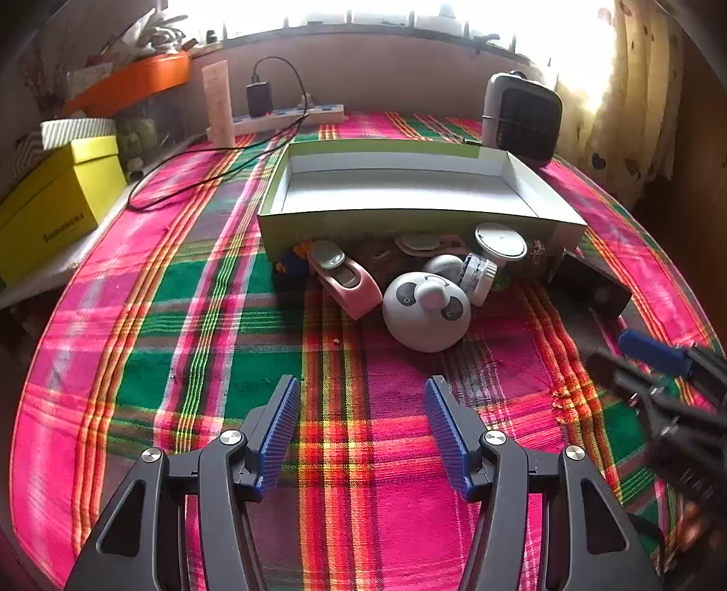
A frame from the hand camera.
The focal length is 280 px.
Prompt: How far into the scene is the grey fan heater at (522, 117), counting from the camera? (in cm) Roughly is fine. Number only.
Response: 29

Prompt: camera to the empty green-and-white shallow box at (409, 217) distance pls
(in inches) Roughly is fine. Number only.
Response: 6

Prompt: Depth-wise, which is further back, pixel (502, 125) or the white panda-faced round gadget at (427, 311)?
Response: pixel (502, 125)

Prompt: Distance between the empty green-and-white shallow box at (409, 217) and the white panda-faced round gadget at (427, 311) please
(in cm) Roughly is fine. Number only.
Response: 6

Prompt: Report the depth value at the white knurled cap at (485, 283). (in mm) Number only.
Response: 141

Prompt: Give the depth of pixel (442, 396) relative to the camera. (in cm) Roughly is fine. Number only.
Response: 10

